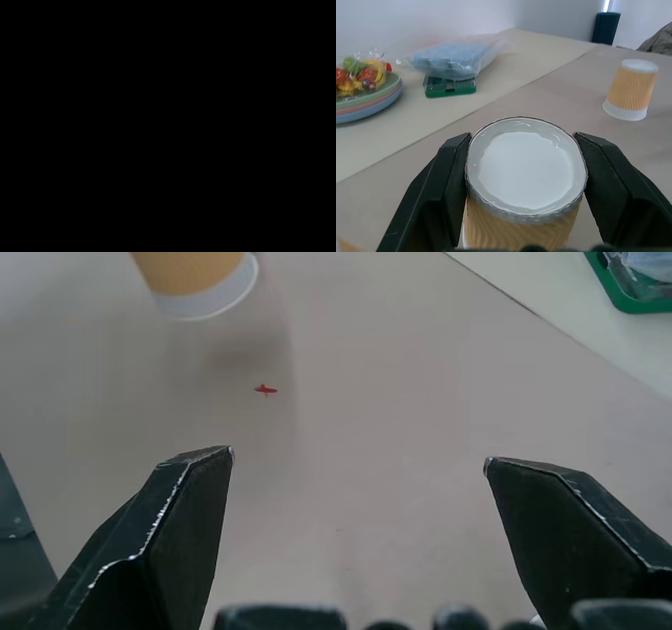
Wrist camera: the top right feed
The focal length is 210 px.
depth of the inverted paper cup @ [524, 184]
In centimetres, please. approximately 8.0 cm
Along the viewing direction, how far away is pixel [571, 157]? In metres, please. approximately 0.089 m
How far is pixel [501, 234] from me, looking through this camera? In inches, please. approximately 3.0 in
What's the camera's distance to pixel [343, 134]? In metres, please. approximately 0.340 m
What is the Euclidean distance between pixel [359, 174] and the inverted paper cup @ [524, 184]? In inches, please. approximately 10.8 in
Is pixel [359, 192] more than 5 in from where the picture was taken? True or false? true
